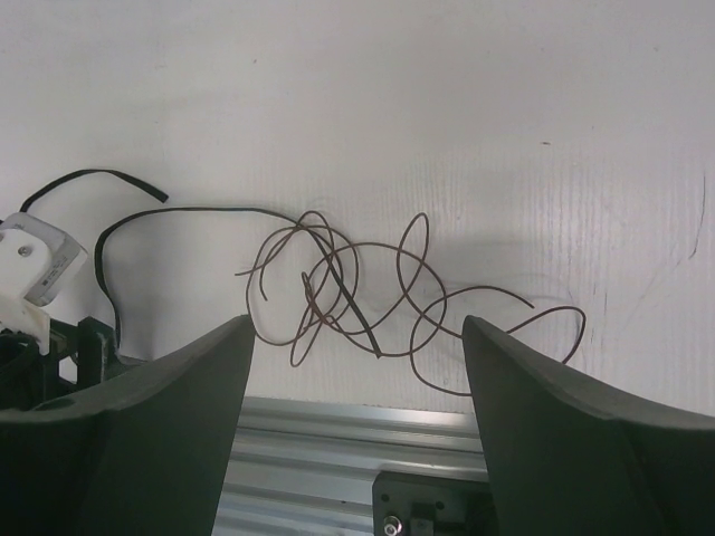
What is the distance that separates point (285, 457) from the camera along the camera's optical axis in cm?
35.7

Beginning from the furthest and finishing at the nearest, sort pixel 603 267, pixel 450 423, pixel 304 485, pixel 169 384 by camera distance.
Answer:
pixel 304 485
pixel 450 423
pixel 603 267
pixel 169 384

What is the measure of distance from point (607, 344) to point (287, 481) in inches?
10.46

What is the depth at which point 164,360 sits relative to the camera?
0.329 feet

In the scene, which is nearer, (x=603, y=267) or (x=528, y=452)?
(x=528, y=452)

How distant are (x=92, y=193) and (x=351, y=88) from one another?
0.250m

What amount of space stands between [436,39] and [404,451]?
29.4cm

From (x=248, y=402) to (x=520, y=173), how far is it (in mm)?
273

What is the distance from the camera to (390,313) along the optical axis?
0.318 meters

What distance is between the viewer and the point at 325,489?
349 mm

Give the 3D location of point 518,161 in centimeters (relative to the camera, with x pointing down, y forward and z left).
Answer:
(-7.2, 28.4, -10.4)

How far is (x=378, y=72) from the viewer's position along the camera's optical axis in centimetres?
30.3

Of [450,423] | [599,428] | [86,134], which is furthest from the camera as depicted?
[86,134]

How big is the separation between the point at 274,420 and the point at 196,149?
22.9 cm

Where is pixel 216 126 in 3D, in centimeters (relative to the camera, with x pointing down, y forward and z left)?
(-11.3, 34.2, 11.3)

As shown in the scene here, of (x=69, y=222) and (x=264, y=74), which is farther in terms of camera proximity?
(x=69, y=222)

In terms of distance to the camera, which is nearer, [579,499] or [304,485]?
[579,499]

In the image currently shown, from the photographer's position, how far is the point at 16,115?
0.398 meters

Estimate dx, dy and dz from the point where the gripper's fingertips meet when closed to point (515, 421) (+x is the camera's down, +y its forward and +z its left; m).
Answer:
(0.016, -0.052, -0.037)

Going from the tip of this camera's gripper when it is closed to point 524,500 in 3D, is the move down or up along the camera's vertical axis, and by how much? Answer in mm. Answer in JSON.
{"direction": "down", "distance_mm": 32}

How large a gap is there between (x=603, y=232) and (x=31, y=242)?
1.105 feet

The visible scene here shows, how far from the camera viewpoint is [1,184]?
0.410m

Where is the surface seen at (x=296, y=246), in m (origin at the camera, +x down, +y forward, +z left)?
(-0.019, 0.333, 0.048)

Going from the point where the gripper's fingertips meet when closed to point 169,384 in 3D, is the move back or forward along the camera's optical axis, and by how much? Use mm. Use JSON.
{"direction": "back", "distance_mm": 64}

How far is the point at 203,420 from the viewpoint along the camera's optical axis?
10.2 centimetres

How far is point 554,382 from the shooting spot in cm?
8.6

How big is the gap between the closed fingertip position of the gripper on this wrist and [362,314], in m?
0.175
